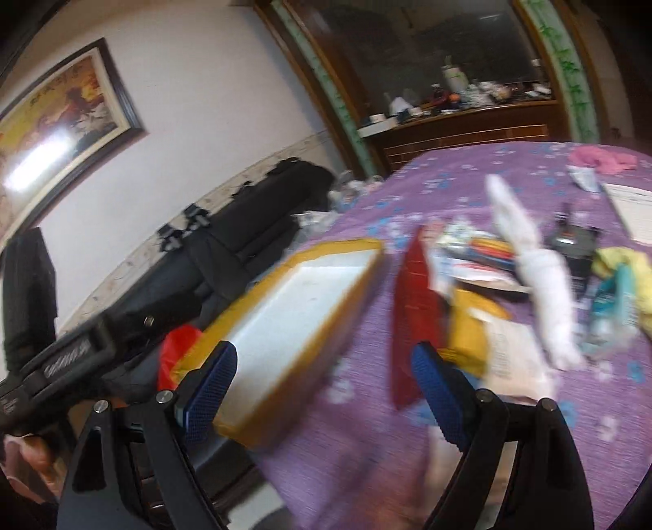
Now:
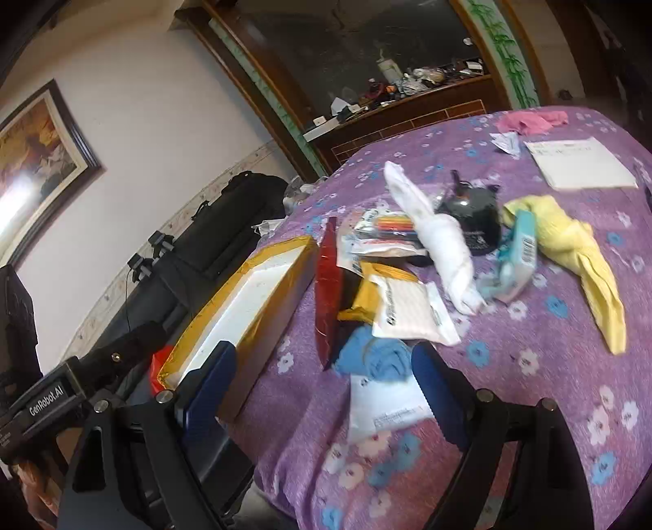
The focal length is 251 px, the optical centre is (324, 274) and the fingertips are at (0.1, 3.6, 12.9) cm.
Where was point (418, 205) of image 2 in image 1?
[527, 234]
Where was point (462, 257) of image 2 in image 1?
[569, 305]
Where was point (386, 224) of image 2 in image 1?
[483, 247]
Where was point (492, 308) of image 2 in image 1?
[583, 366]
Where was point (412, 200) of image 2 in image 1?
[521, 227]
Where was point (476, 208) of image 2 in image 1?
[584, 251]
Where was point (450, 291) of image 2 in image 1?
[549, 341]
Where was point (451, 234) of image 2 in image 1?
[561, 276]
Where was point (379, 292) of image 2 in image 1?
[486, 333]
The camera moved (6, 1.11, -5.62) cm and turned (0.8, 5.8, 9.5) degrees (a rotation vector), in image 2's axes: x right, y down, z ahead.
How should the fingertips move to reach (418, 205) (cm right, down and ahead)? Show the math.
Match in image 1: (527, 234)
Lens distortion: too large to triangulate
Estimated depth ≈ 24.7 cm
Right of the camera ≈ 10.0 cm
Down from the camera ≈ -7.3 cm
From the fingertips = (right, down, depth) − fingertips = (10.0, -7.3, 24.7) − (0.1, 3.6, 12.9) = (9.9, -10.9, 11.8) cm
Is that point where the fingertips would close? no
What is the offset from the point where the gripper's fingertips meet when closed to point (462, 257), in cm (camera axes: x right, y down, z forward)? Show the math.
Match in image 1: (569, 305)
Lens distortion: too large to triangulate
Estimated depth ≈ 20.4 cm
Right of the camera ≈ 12.6 cm
Down from the camera ≈ -1.5 cm
From the fingertips = (right, down, depth) − fingertips = (12.6, -1.5, 20.4) − (0.1, 3.6, 12.9) = (12.5, -5.1, 7.5) cm
Is that point where the fingertips would close? no
